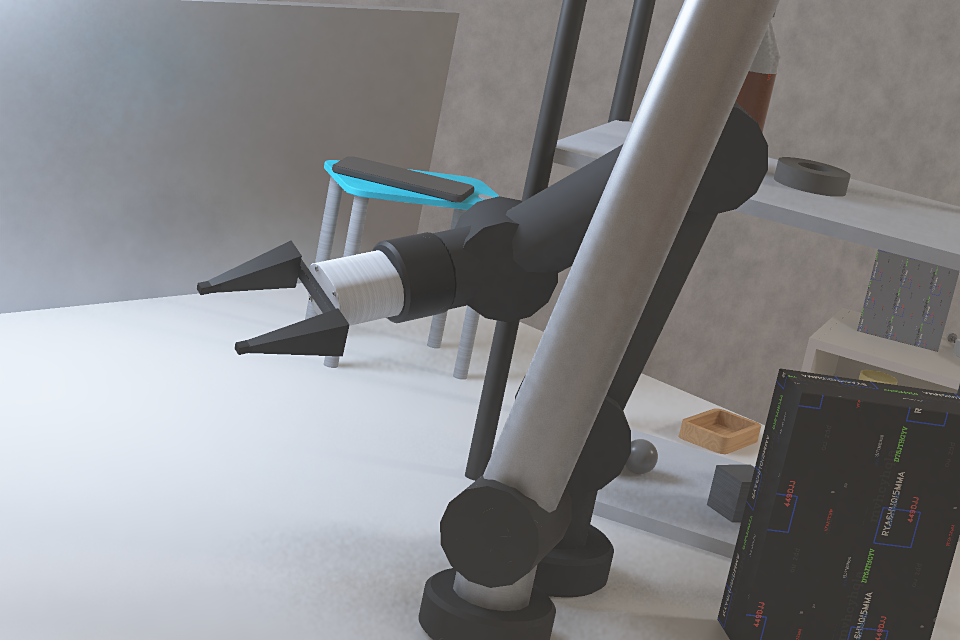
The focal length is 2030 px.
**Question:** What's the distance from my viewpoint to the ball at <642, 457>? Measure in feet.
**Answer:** 6.6 ft

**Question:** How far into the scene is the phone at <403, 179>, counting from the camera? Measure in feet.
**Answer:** 7.2 ft

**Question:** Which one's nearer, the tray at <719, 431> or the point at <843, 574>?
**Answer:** The point at <843, 574>

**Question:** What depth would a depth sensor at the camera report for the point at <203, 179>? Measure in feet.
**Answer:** 7.6 ft

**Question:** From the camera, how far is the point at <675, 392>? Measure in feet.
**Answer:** 7.8 ft

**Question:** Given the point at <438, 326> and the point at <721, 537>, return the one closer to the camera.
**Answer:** The point at <721, 537>

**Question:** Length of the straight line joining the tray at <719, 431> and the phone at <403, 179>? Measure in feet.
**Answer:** 1.5 ft

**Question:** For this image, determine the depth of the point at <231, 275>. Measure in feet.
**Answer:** 5.7 ft

